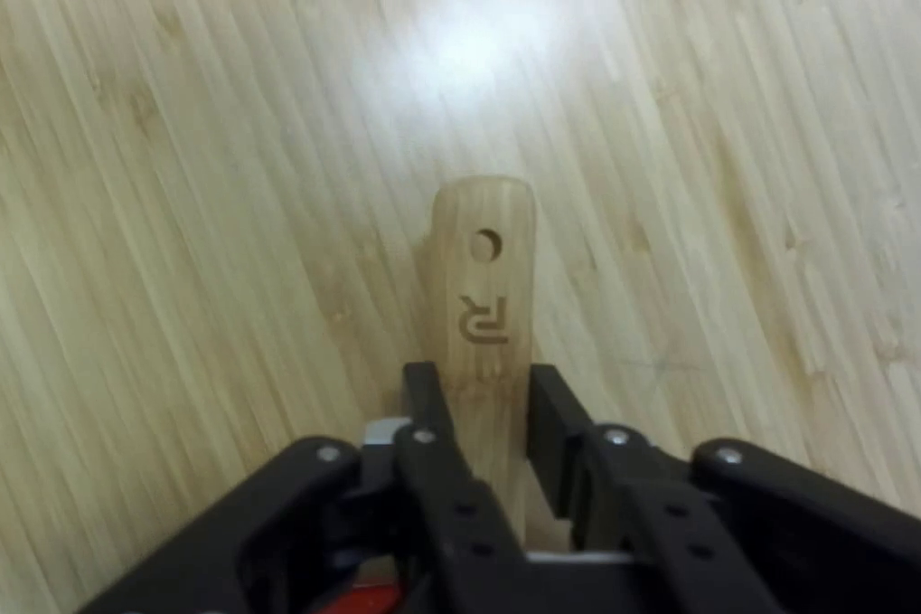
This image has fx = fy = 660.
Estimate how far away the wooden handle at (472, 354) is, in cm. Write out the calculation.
True span ≈ 2.5 cm
Edge pixels: (431, 353), (530, 356)
Span in pixels = √((530 − 431)² + (356 − 353)²) = 99 px
Depth = focal length × true span ÷ span in pixels = 660 × 2.5 ÷ 99 = 16.7 cm
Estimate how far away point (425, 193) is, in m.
0.19
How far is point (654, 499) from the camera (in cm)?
10.0
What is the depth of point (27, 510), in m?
0.21
